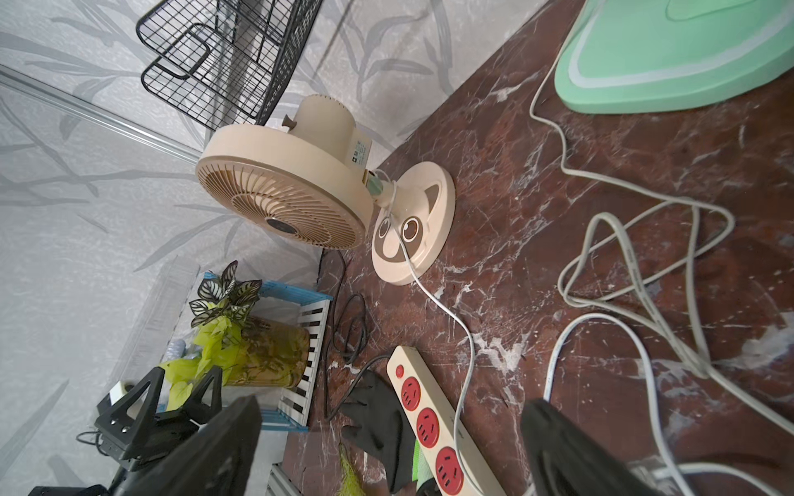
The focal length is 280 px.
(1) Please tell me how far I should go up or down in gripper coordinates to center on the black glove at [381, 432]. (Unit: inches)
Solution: The up/down move of the end effector in its own frame that lines it up with the black glove at [381, 432] is 12 in down.
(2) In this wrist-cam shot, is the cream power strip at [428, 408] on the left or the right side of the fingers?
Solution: The answer is right.
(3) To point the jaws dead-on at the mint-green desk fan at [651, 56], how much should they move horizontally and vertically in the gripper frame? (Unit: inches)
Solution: Shift 9 in right and 5 in up.
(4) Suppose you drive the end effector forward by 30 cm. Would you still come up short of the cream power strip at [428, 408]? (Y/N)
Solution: N
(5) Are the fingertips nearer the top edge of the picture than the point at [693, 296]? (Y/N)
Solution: N.
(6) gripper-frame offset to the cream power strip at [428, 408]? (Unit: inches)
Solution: The gripper should go 2 in right, 8 in down and 6 in forward.
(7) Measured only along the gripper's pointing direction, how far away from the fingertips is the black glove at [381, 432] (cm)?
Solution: About 19 cm, forward only.
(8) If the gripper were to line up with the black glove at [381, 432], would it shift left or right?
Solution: Hmm, left.
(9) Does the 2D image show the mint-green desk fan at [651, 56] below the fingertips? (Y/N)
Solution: N.
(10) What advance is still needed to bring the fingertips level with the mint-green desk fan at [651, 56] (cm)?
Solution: Still 23 cm.
